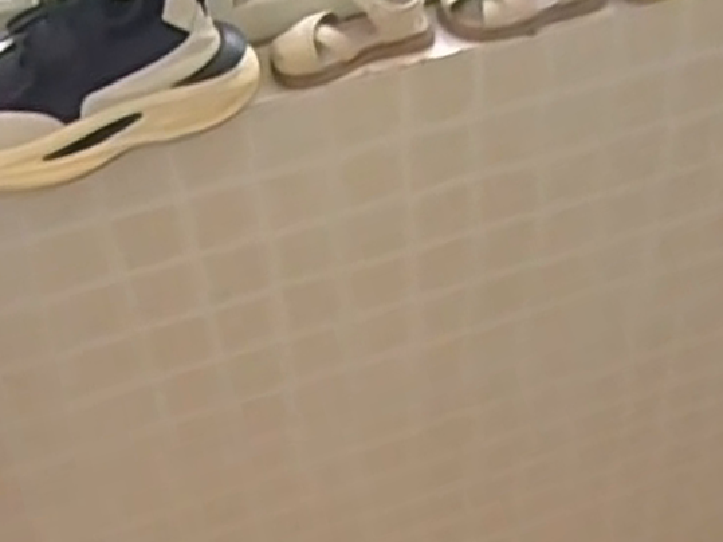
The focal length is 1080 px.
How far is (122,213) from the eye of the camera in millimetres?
1009

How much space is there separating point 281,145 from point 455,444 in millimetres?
515

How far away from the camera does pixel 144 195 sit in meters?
1.004

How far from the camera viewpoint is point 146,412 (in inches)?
46.59

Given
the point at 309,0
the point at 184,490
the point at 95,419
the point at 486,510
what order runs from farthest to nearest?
the point at 486,510 > the point at 184,490 > the point at 95,419 > the point at 309,0

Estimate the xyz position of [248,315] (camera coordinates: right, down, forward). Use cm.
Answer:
(-12.0, 4.8, 114.8)

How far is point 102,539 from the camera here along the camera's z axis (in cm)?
129.2

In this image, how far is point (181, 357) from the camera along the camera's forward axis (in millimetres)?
1153

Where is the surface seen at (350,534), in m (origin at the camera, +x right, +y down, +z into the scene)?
(-0.014, 0.353, 1.444)

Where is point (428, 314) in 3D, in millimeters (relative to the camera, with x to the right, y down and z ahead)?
(75, 49, 1205)

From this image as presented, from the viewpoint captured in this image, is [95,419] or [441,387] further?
[441,387]

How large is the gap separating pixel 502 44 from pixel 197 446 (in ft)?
1.879

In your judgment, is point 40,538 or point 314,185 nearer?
point 314,185

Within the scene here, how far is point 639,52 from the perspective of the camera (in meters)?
1.082

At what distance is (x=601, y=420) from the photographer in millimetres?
1414

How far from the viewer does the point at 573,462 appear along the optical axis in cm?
143.2

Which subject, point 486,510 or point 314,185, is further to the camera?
point 486,510

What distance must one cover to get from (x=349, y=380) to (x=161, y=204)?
1.117 feet

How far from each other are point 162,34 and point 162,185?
163 mm

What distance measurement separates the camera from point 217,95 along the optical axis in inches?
36.95

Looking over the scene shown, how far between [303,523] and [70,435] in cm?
37.5

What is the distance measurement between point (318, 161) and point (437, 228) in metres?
0.162

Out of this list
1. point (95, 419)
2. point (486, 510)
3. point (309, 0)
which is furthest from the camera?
point (486, 510)
